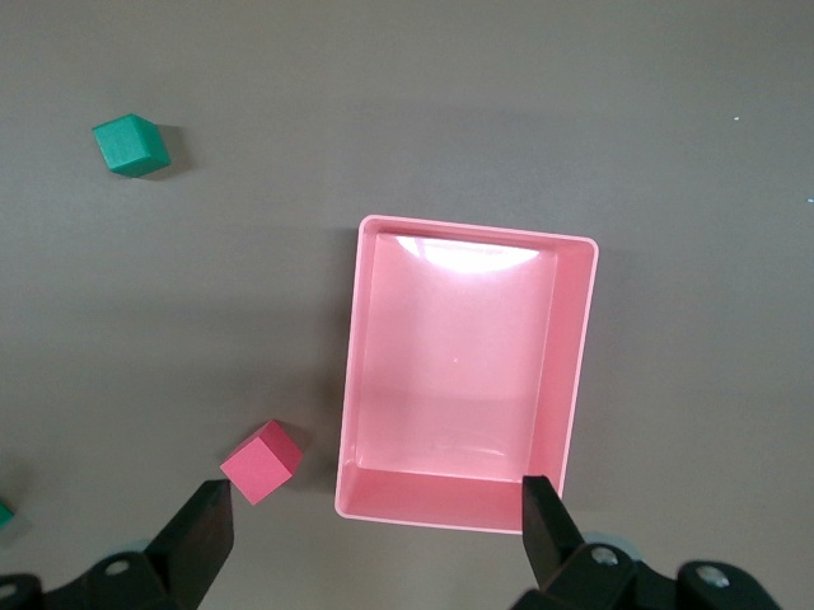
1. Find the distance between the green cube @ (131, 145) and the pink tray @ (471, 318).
42.4 cm.
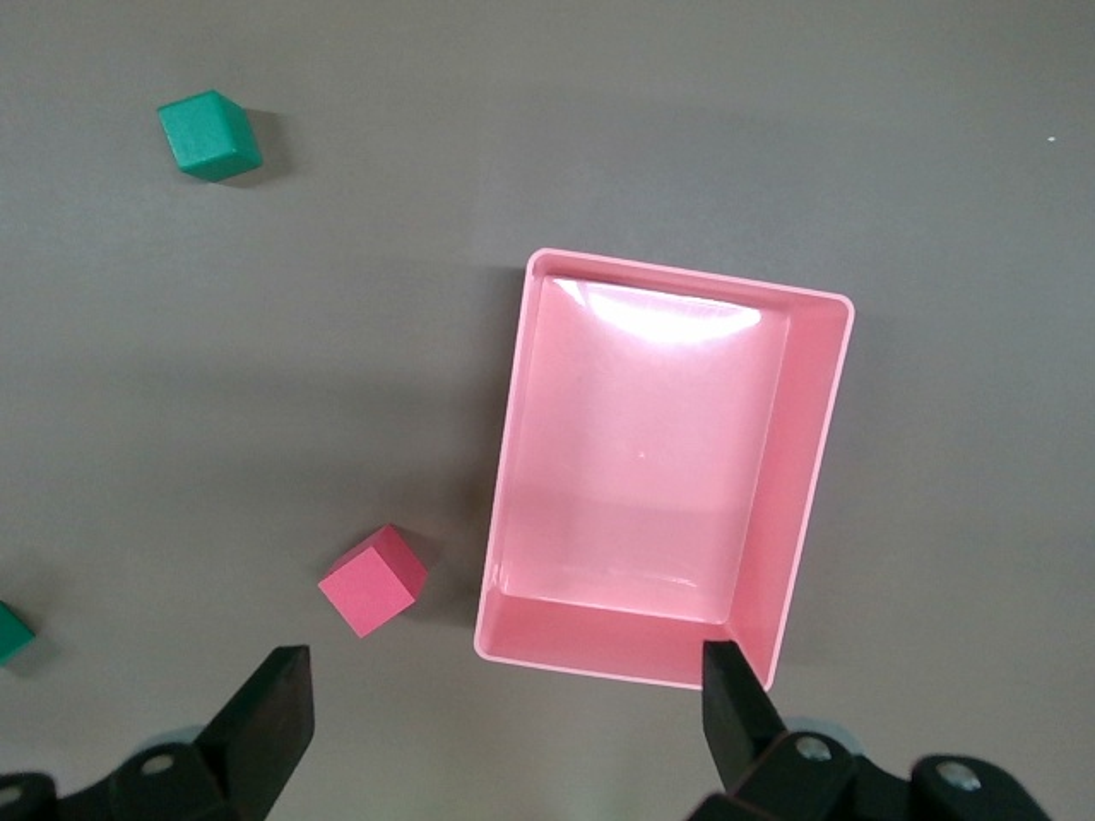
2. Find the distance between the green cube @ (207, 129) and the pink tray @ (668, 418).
43.9 cm.
